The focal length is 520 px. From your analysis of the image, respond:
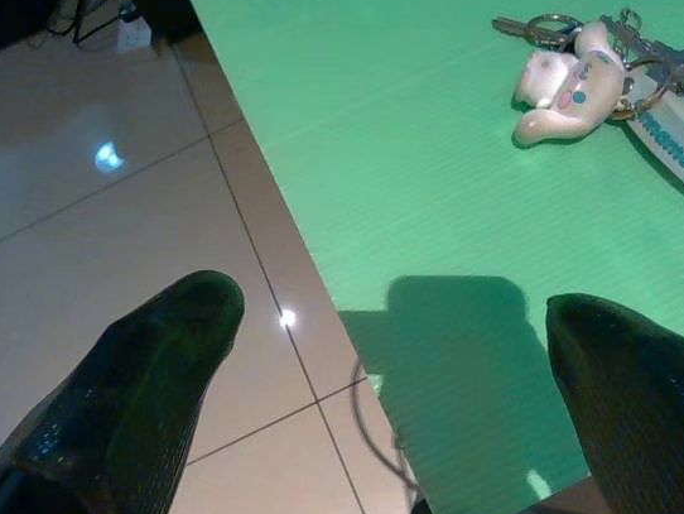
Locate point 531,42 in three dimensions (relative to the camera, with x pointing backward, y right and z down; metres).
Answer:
(-0.206, 0.077, -0.087)

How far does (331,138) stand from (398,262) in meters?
0.060

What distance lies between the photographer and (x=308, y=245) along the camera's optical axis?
0.186 m

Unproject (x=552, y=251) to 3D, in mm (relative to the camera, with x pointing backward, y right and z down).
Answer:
(-170, 71, -1)

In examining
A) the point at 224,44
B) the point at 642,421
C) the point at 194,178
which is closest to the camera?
the point at 642,421

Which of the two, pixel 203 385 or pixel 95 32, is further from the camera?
pixel 95 32

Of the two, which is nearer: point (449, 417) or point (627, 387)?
point (627, 387)

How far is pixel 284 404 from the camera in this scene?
0.720 m

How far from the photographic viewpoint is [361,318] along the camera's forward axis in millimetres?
172

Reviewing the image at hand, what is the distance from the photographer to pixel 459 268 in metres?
0.173

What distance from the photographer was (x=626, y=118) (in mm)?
178

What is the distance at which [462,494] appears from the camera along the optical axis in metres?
0.146

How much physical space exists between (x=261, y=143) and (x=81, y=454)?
165 millimetres

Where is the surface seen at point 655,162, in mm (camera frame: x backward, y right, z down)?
(-178, 110, -33)

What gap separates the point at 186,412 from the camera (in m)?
0.081

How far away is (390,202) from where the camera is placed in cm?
18.8

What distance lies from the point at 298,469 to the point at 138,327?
2.188 ft

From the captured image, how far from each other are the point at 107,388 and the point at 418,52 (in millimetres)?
192

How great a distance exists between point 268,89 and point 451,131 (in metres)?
0.080

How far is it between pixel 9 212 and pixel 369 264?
3.159 feet

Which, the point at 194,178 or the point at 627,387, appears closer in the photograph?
the point at 627,387

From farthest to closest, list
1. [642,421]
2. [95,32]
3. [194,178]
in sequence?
[95,32] > [194,178] > [642,421]

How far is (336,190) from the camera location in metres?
0.194
